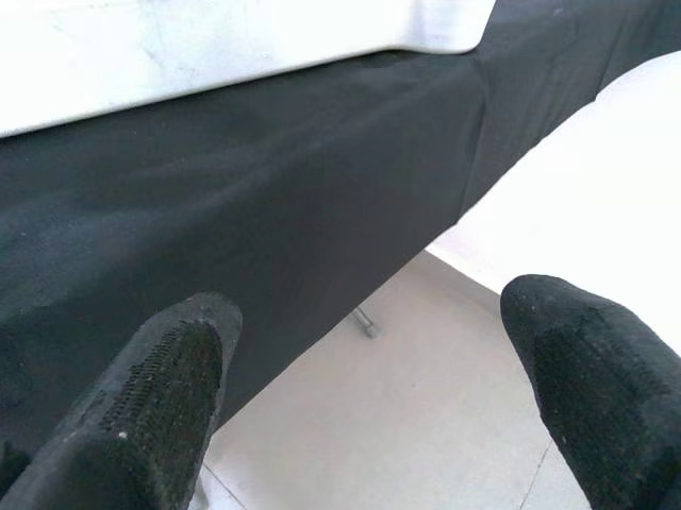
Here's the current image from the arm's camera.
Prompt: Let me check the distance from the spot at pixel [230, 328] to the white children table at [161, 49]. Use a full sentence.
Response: As the crow flies, the spot at pixel [230, 328] to the white children table at [161, 49] is 14.9 cm.

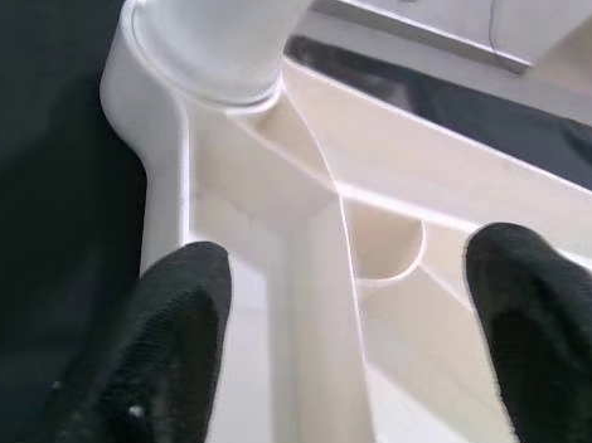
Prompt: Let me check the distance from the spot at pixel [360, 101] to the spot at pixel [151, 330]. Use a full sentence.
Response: As the crow flies, the spot at pixel [360, 101] to the spot at pixel [151, 330] is 13.7 cm.

